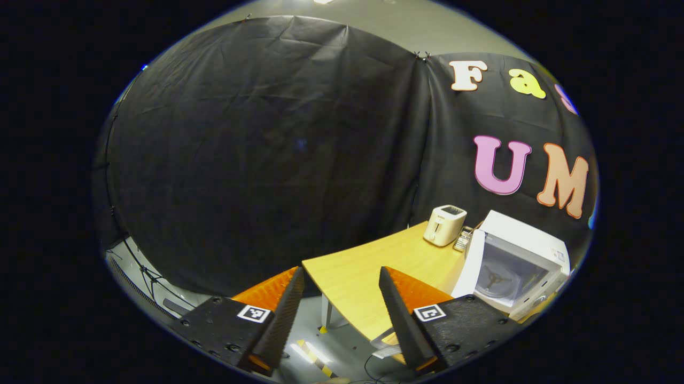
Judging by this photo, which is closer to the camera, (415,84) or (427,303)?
(427,303)

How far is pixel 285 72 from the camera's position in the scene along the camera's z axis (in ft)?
1.50

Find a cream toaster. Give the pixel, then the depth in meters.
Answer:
(445, 225), 0.572 meters

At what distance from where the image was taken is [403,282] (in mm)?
109

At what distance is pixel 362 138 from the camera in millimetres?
690

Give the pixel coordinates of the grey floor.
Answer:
[160, 298]

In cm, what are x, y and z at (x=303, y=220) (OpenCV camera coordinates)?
(-15.6, 11.6, 67.5)

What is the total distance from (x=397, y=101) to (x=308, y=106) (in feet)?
1.53

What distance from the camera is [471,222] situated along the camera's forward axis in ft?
2.23

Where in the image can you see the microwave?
(513, 261)

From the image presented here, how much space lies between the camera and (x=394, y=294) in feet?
0.31

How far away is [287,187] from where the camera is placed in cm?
61.0

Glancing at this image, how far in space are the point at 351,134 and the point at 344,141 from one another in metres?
0.04

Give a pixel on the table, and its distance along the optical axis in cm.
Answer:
[363, 266], 48.4 cm

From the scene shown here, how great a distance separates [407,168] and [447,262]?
56.4 centimetres

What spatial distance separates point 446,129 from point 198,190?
3.966 feet

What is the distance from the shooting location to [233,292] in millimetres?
625

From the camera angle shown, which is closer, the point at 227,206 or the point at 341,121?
the point at 227,206

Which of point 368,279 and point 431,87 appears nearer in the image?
point 368,279

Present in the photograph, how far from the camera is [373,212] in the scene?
830mm

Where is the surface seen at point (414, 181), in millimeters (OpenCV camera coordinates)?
(408, -88, 892)
